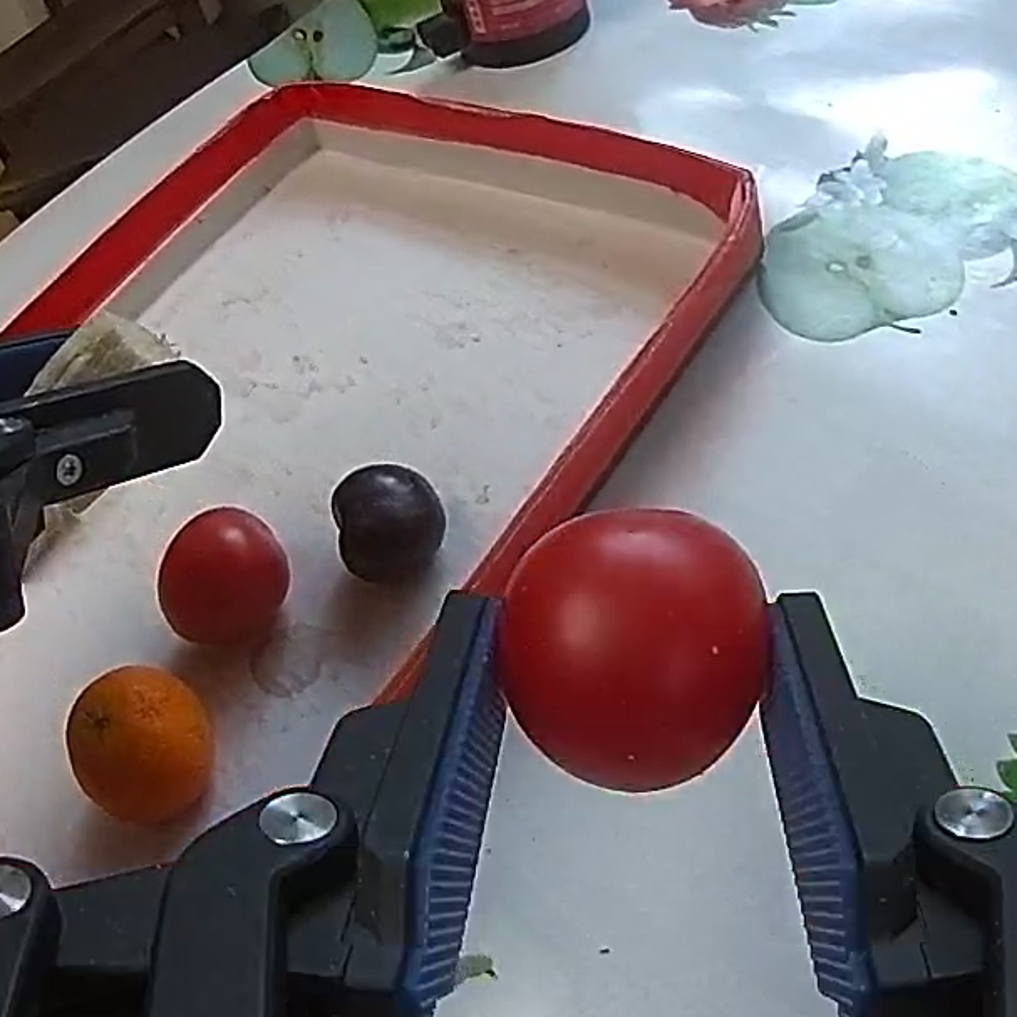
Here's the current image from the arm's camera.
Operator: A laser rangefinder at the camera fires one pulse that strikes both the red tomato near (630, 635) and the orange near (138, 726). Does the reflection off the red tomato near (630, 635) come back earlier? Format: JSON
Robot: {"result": "yes"}
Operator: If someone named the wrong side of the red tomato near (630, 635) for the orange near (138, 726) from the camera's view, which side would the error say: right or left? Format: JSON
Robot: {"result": "right"}
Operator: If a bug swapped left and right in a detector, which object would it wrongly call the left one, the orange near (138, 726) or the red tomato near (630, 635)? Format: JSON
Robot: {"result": "the red tomato"}
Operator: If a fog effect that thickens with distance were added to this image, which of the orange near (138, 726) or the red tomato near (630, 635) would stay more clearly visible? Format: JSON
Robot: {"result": "the red tomato"}
